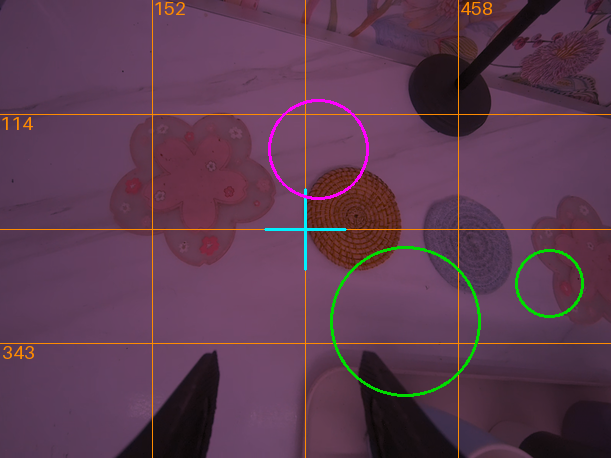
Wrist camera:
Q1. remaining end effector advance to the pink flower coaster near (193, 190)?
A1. about 18.4 centimeters

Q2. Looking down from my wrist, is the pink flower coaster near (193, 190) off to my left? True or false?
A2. true

